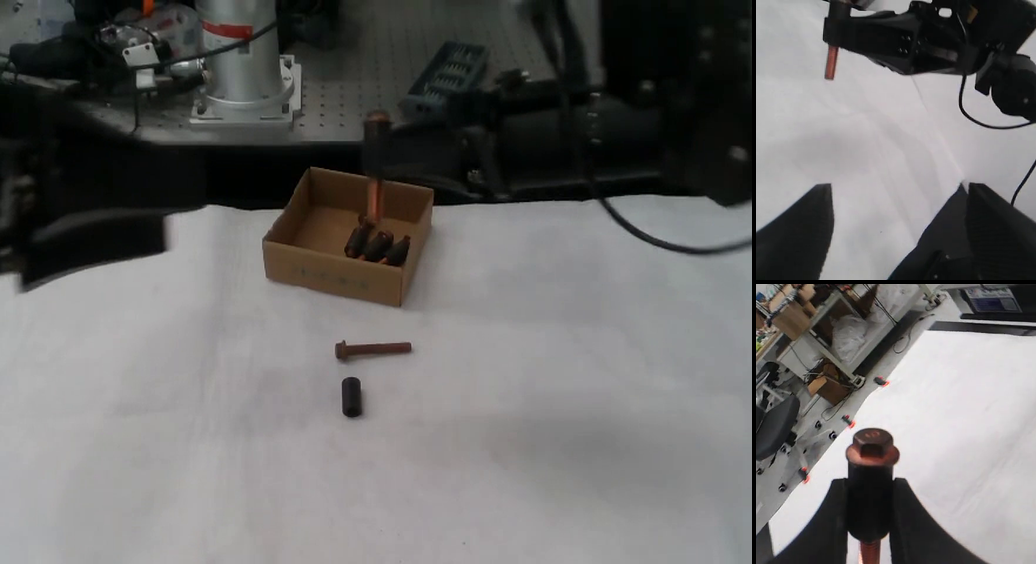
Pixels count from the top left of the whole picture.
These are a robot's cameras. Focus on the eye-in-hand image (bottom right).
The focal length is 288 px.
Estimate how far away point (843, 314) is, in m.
2.704
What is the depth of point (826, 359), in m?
2.666
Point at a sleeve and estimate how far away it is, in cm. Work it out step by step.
Location: (869, 500)
Edge pixels: (846, 495), (892, 496)
Apparent size = √((892 - 846)² + (496 - 495)²) = 46 px
Actual size ≈ 1.6 cm
Distance from the camera = focal length × actual size / apparent size = 288 × 1.6 / 46 = 10.0 cm
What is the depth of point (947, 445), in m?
0.438
